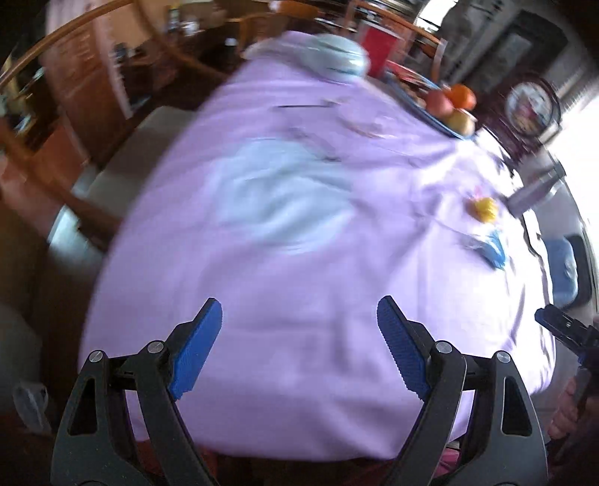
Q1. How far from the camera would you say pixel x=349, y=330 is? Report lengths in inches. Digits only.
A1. 7.9

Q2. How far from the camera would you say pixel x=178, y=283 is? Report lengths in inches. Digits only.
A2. 6.9

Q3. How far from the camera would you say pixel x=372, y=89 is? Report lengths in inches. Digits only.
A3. 16.8

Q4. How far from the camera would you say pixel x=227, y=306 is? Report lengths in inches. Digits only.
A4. 7.2

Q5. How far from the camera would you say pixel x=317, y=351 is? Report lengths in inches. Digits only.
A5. 7.3

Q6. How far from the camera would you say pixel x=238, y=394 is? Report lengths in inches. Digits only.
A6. 6.0

